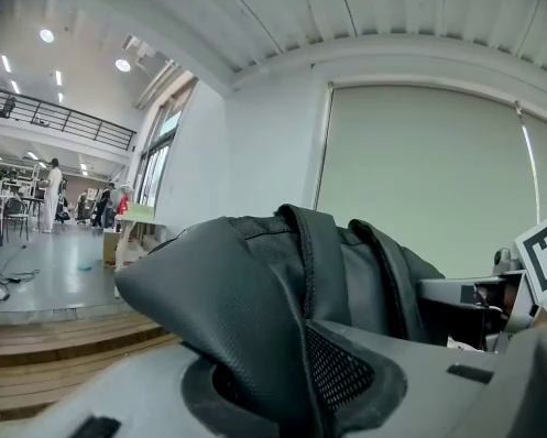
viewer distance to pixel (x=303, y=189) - 1.08 m
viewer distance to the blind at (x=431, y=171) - 0.83 m
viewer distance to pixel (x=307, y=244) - 0.12 m
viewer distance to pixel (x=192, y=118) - 2.24 m
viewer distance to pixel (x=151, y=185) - 3.57 m
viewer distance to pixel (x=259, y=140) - 1.38 m
